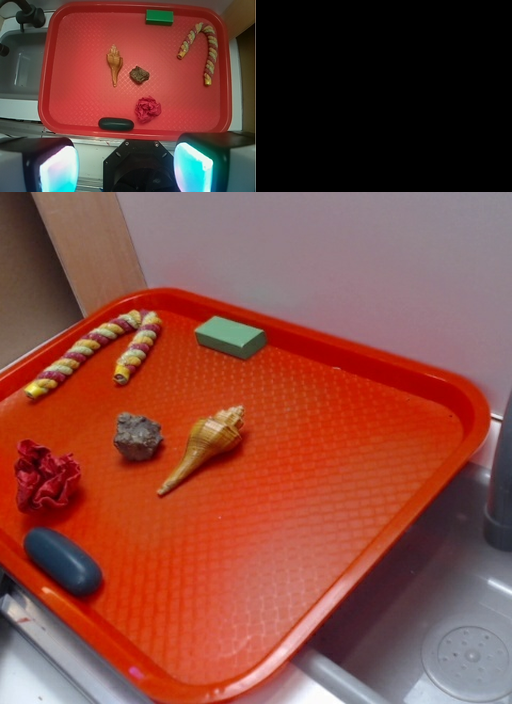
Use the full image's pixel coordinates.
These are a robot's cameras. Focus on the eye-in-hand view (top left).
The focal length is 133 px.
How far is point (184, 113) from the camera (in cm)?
28.0
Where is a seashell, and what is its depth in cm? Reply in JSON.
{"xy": [115, 64], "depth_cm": 27.4}
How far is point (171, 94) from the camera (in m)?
0.28
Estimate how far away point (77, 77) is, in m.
0.30
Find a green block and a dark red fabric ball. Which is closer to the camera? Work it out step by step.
Green block: at (159, 16), depth ~ 29.1 cm
Dark red fabric ball: at (147, 108), depth ~ 25.0 cm
Comparison: 25.0 < 29.1
Closer: dark red fabric ball
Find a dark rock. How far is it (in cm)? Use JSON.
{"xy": [139, 74], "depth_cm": 27.1}
